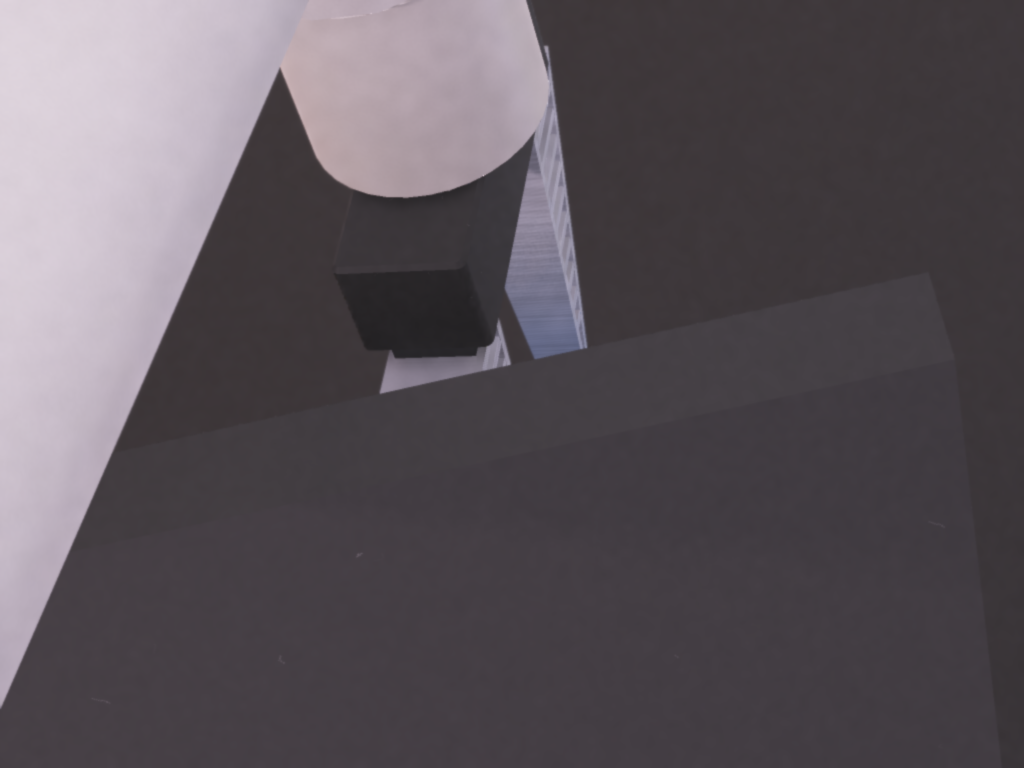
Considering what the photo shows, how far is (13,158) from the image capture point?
13.11 inches

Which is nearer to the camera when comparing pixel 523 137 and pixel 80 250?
pixel 80 250

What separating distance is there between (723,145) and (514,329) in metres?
0.31

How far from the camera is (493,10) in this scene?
556mm

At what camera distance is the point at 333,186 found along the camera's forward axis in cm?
252.0

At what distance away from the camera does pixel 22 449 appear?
31.3 cm

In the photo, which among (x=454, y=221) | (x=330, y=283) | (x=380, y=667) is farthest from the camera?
(x=330, y=283)

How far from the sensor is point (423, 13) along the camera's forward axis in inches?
21.29

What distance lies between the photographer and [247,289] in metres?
2.45

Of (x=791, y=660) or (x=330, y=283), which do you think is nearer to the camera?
(x=791, y=660)

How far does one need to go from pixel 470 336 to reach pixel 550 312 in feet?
0.40

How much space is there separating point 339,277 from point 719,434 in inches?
8.04

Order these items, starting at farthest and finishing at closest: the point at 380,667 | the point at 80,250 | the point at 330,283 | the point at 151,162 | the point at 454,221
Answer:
1. the point at 330,283
2. the point at 454,221
3. the point at 380,667
4. the point at 151,162
5. the point at 80,250

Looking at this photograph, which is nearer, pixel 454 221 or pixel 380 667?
pixel 380 667

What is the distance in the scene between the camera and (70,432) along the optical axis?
32.4cm

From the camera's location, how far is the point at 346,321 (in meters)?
2.39

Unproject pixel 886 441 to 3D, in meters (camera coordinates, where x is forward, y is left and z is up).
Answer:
(0.398, -0.063, -0.010)

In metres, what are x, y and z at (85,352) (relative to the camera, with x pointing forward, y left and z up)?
(0.330, 0.060, 0.004)

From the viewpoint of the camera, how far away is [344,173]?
58.6cm

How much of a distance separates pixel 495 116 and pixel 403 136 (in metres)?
0.02

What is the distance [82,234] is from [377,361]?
79.07 inches

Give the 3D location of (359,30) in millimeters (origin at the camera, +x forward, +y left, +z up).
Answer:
(541, 35, 81)

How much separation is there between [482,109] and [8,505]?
0.916 feet
